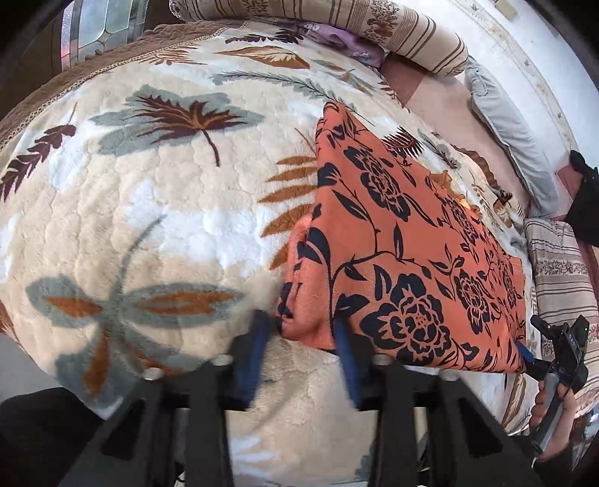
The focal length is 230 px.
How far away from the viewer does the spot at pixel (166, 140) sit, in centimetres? 14.0 cm.
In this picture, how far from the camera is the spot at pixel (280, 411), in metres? 0.106 m.
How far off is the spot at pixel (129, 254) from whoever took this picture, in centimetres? 10.3 cm.
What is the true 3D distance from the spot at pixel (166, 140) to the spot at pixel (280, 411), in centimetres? 20.1 cm.
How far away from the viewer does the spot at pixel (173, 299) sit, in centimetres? 10.5 cm.
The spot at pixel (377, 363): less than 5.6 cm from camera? No.
